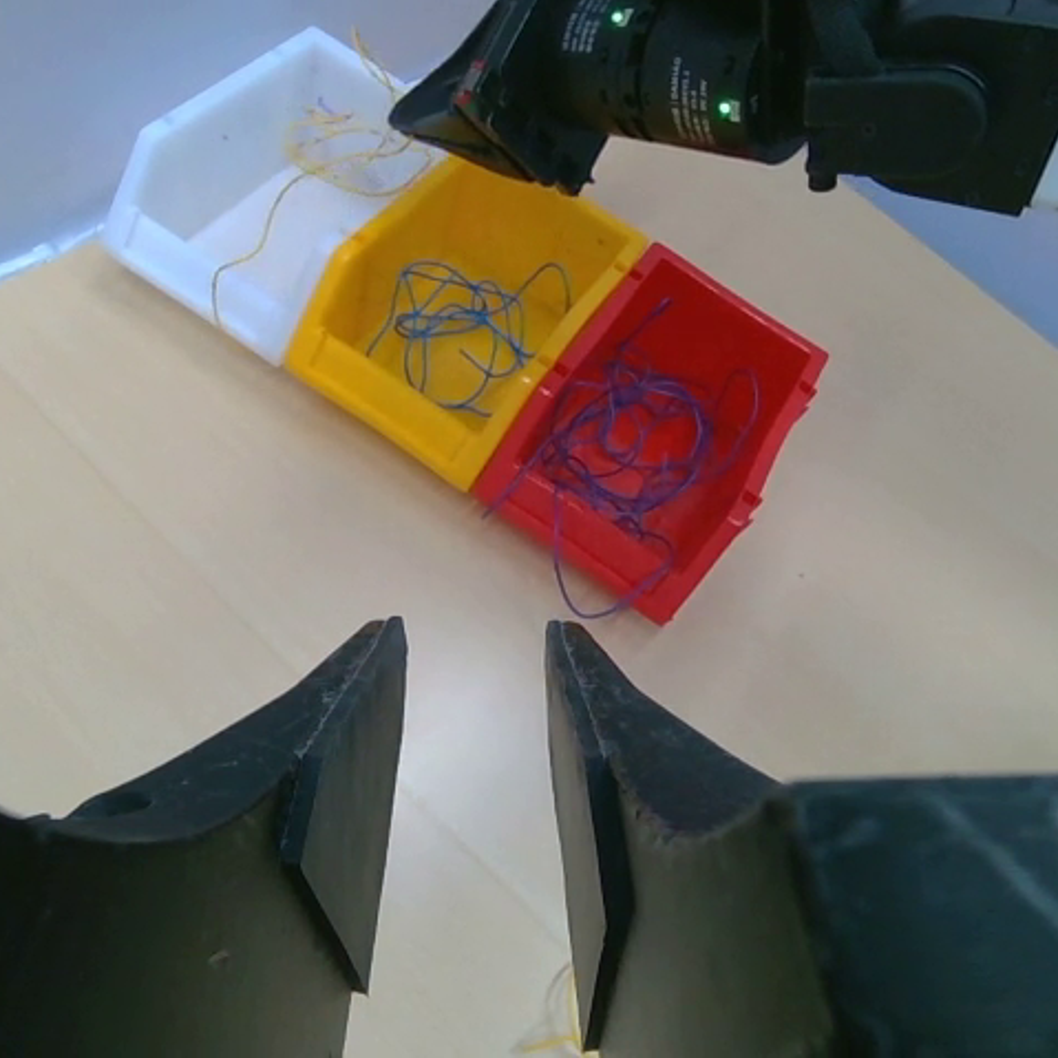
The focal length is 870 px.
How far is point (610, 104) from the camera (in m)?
0.34
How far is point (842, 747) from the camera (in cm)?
45.7
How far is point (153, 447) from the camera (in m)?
0.44
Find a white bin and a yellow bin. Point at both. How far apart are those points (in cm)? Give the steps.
White bin: at (208, 168), depth ≈ 48.4 cm
Yellow bin: at (473, 219), depth ≈ 51.6 cm
Gap in the image plane ≈ 14.9 cm
Depth gap = 51.6 − 48.4 = 3.2 cm
Distance = √(gap in the image plane² + depth gap²) = √(14.9² + 3.2²) = 15.2 cm
